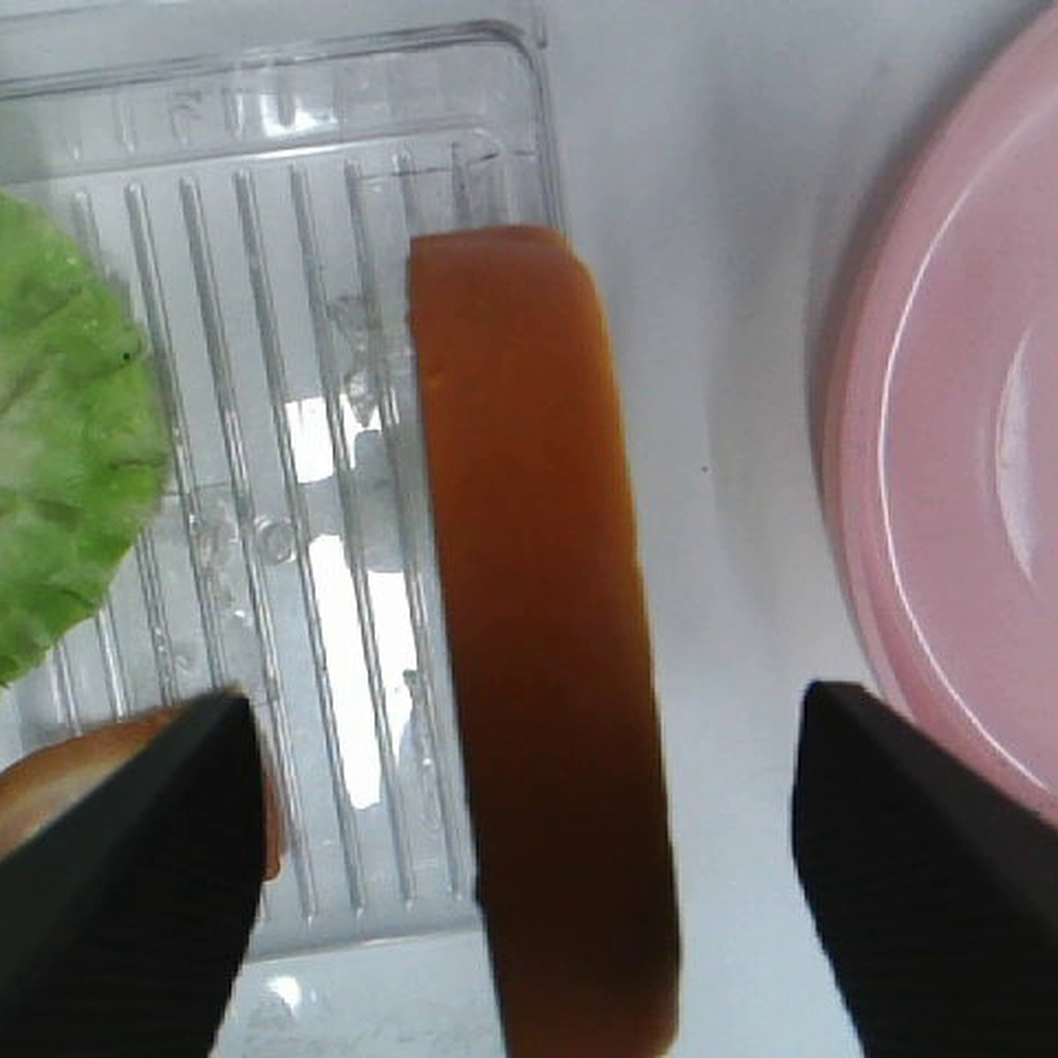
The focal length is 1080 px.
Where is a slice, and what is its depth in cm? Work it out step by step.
Position in the image: (536, 538)
Edge pixels: (452, 656), (647, 633)
Size in pixels = √((647 − 452)² + (656 − 633)²) = 196 px
Actual size ≈ 1.7 cm
Distance from the camera = focal length × actual size / size in pixels = 1080 × 1.7 / 196 = 9.4 cm
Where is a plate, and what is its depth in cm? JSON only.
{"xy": [1026, 446], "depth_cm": 23.1}
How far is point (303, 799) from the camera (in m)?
0.239
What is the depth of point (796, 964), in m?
0.250
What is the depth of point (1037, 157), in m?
0.220
